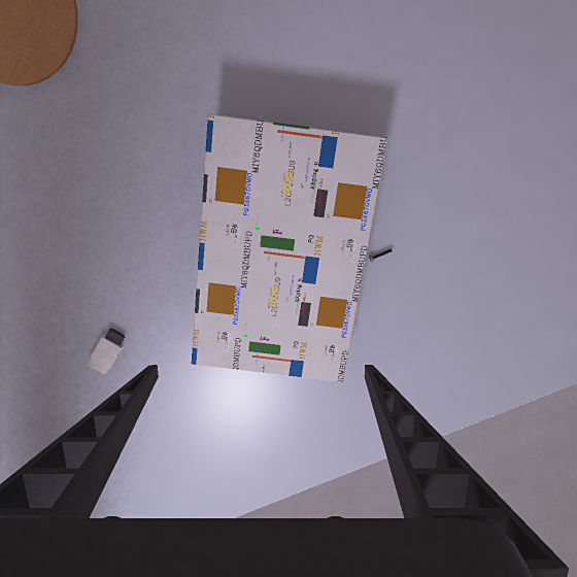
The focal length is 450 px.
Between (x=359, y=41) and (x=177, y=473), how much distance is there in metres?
0.397

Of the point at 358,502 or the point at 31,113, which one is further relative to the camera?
the point at 358,502

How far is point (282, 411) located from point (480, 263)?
211mm

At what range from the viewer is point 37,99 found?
0.330m

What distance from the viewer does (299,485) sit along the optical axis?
0.430m

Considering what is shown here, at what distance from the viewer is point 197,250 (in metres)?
0.362

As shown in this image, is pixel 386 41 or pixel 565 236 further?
pixel 565 236

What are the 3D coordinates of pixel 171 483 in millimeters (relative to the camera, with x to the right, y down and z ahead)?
(-112, 187, 431)

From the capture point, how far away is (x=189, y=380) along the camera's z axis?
1.305 feet

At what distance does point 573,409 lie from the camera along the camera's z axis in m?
1.338

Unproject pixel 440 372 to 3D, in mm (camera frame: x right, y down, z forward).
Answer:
(132, 73, 392)

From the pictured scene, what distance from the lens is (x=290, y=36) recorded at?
0.315m

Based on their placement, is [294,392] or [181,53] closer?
[181,53]

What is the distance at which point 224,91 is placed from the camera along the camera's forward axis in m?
0.326

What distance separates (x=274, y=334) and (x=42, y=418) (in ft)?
0.791

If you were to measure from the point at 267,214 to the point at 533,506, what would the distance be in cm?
157.8

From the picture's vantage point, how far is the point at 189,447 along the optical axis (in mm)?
419
